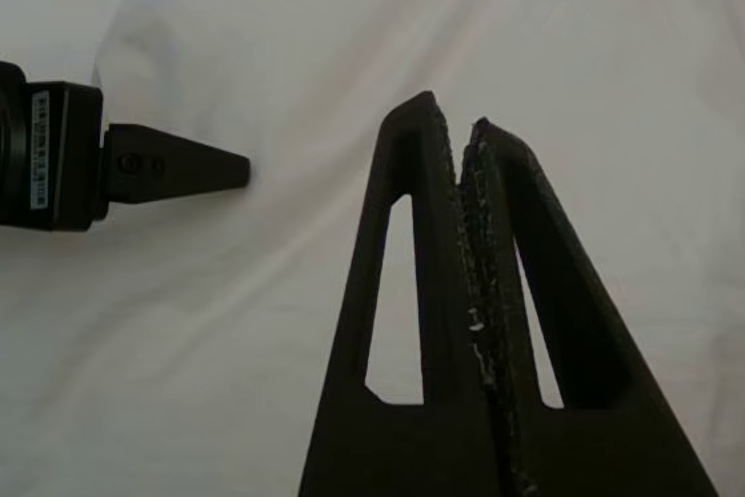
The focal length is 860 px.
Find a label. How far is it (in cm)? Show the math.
Pixel: (40, 97)
Edge pixels: (39, 92), (39, 208)
Span in the image = 208 - 92 = 116 px
Real span ~ 3.9 cm
Depth = focal length * real span / span in the image = 860 * 3.9 / 116 = 28.9 cm
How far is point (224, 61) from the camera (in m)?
0.366
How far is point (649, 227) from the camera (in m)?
0.370
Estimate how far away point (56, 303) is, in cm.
35.4
